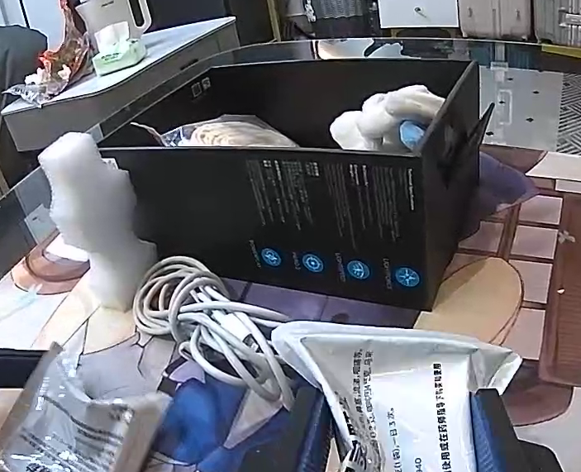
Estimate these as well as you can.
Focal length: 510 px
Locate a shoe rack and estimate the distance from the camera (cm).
No shoe rack in view, so I can't say.
